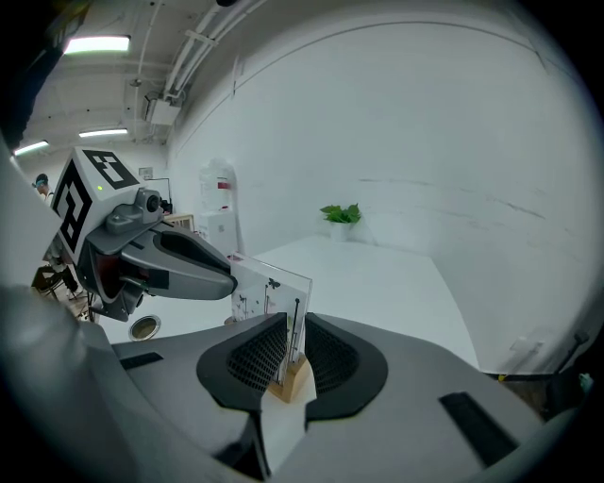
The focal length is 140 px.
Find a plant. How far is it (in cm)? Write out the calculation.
Position in the image: (334, 213)
Edges: (326, 215), (360, 213)
Span in the image = sqrt((360 - 326)^2 + (215 - 213)^2) = 34 px
Actual span ≈ 16.2 cm
Distance from the camera = focal length * actual span / span in the image = 140 * 16.2 / 34 = 66.7 cm
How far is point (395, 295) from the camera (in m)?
0.307
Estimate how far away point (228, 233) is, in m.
1.223
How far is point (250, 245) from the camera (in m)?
1.220
